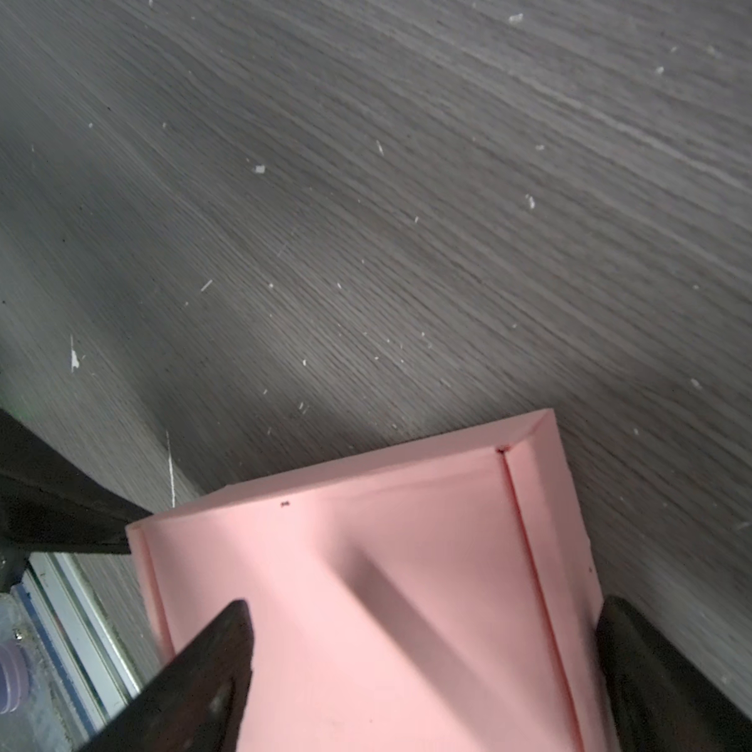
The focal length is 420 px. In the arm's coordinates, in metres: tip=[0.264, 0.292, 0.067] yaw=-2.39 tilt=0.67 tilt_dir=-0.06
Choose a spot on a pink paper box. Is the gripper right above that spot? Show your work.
Pink paper box: at (407, 562)
Going straight down, the gripper lands at: (437, 604)
Offset right in the picture ≈ -0.007 m
Offset up in the picture ≈ 0.008 m
Picture right, in the arm's axes = (cos(yaw), sin(yaw)) = (cos(-2.39), sin(-2.39)) = (-0.731, -0.683)
Picture up, in the arm's axes = (-sin(yaw), cos(yaw)) = (0.683, -0.731)
Move = offset right × picture right + offset up × picture up = -0.007 × (-0.731, -0.683) + 0.008 × (0.683, -0.731) = (0.011, -0.001) m
Goal = tip + move = (0.264, 0.292) + (0.011, -0.001) = (0.275, 0.291) m
Length of the move = √(0.011² + (-0.001)²) = 0.011 m
Lined up (within 0.02 m)? 0.011 < 0.02, so yes
